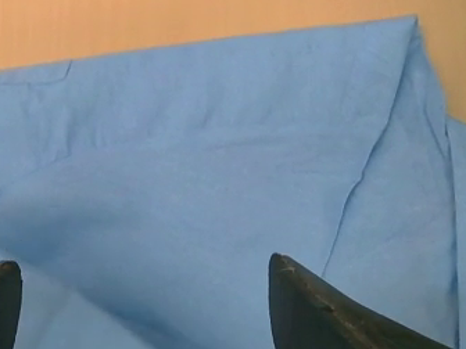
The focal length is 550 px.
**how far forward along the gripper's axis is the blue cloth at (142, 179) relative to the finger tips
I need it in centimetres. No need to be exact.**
13 centimetres.

